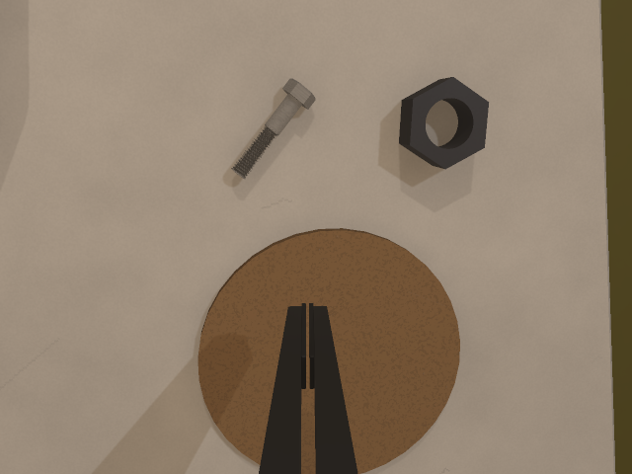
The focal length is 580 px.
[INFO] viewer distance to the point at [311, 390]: 21.2 cm
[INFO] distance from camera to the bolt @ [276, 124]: 18.8 cm
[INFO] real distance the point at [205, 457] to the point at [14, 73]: 14.8 cm
